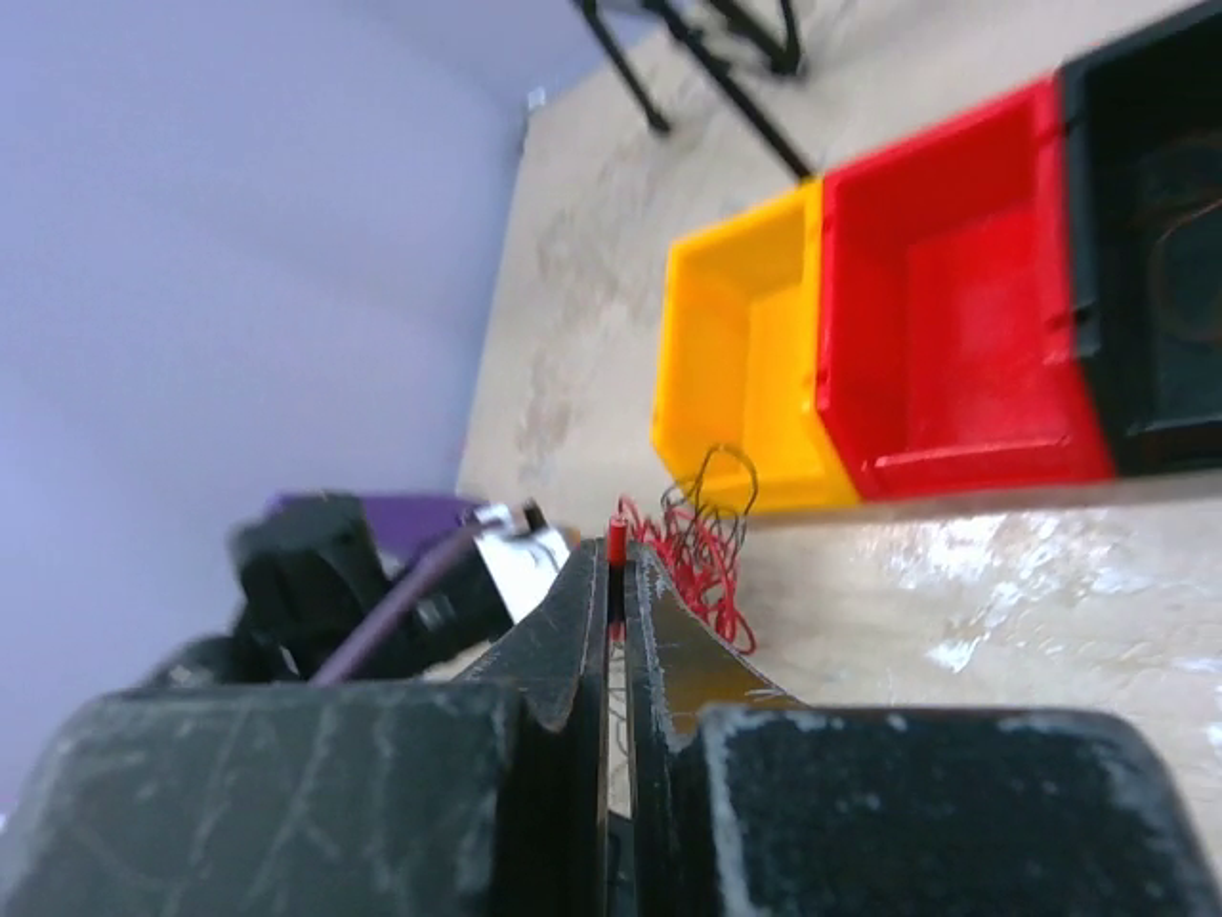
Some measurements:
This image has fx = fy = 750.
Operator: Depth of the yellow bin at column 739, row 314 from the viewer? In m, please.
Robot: approximately 0.533 m
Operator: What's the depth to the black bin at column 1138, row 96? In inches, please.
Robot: approximately 12.8 in
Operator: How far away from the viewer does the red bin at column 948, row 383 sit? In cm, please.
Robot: approximately 41.5 cm
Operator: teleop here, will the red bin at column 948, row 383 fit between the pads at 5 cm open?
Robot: no
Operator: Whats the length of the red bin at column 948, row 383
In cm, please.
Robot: approximately 17.9 cm
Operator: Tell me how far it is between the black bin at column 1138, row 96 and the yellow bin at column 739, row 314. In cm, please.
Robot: approximately 25.8 cm
